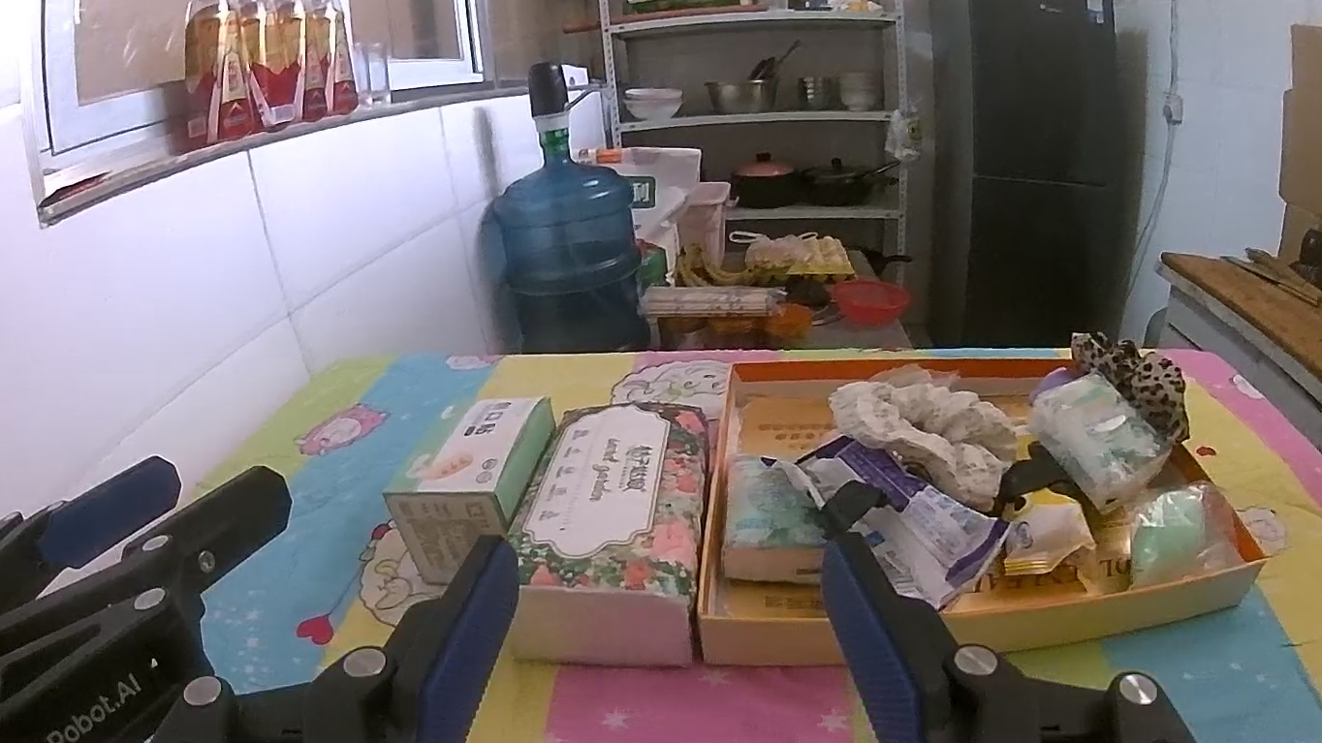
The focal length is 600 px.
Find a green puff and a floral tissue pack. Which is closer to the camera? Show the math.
Green puff: at (1172, 541), depth: about 20.3 cm
Floral tissue pack: at (614, 512), depth: about 25.0 cm
Compare the depths: 20.3 < 25.0
Closer: green puff
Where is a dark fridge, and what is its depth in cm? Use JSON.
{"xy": [1026, 142], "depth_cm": 155.2}
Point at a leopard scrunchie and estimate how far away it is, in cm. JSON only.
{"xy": [1133, 375], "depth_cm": 26.8}
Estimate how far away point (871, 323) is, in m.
1.230
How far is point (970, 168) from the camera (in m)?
1.645
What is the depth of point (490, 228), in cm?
106.6
